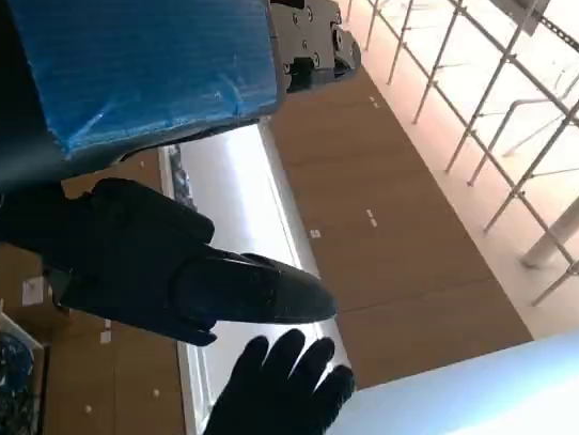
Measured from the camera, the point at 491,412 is 106 centimetres away.
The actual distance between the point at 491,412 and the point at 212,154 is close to 227 centimetres.
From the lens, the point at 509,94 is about 304 centimetres away.
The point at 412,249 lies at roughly 198 centimetres from the camera.
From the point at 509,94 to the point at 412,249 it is 183 centimetres.
